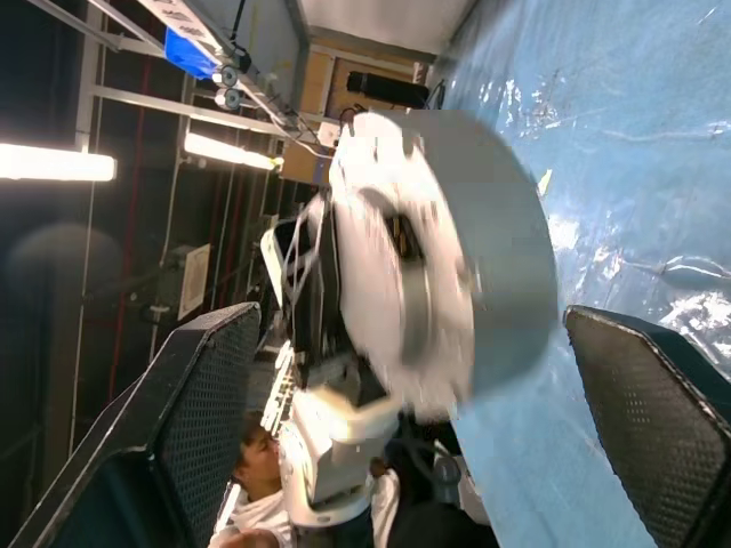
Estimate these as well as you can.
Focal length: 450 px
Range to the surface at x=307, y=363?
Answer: 16.3 cm, roughly.
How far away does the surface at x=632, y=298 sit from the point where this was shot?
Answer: Roughly 23.6 cm from the viewpoint.
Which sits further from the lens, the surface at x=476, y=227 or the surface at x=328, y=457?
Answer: The more distant is the surface at x=328, y=457.
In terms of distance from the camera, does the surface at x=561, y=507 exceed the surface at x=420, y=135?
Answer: Yes.
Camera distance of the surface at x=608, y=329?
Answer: About 8.6 cm from the camera.
